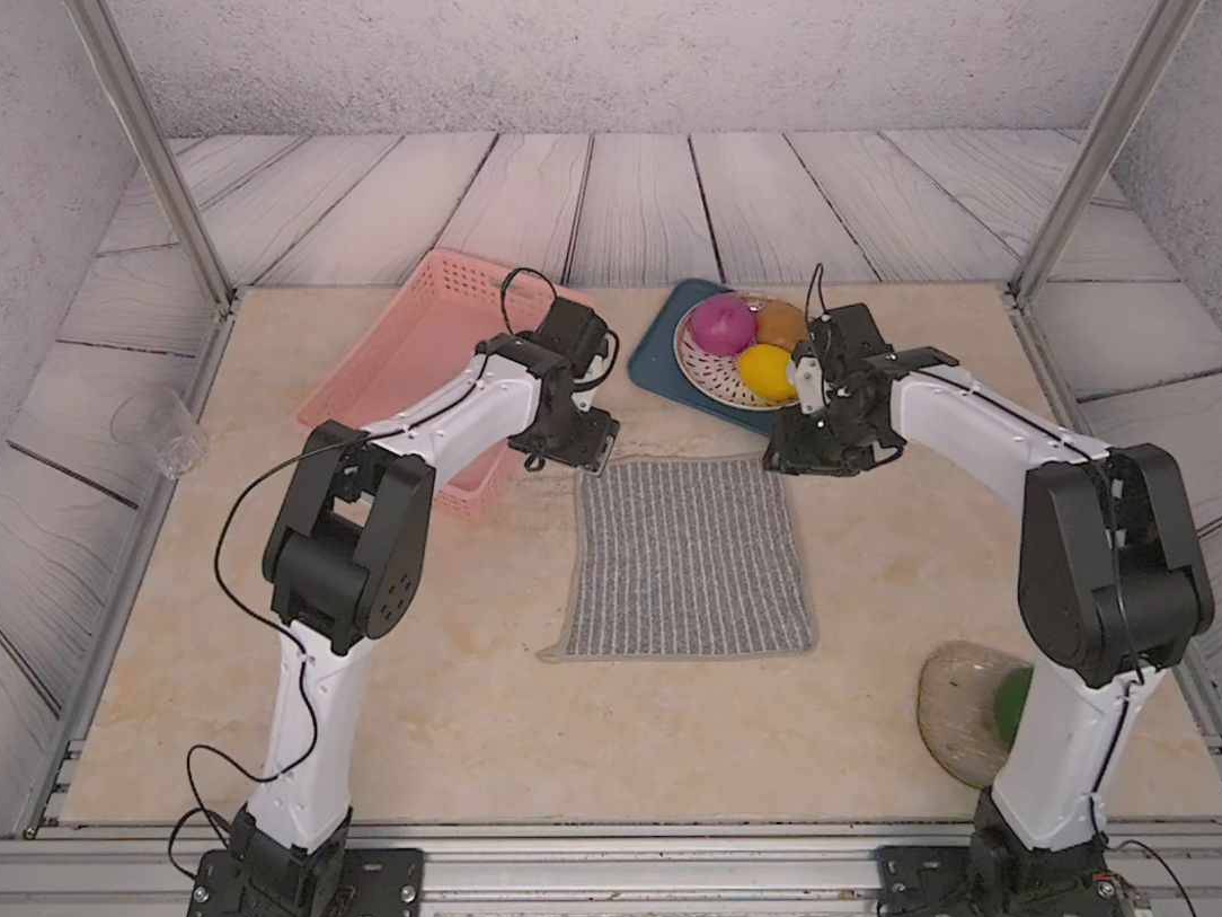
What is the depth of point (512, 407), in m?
0.70
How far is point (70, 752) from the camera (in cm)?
85.3
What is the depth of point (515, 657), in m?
0.89
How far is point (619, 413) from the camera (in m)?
1.09
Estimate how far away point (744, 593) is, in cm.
92.8
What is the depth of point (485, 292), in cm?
118.5
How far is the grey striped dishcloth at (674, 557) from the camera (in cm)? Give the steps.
Endpoints: (671, 456), (678, 658)
Physical span ≈ 23.8 cm
Apparent span = sqrt((678 - 671)^2 + (658 - 456)^2) = 202 px
Focal length ≈ 850 px
Depth = focal length * physical span / apparent span = 850 * 23.8 / 202 = 100.1 cm
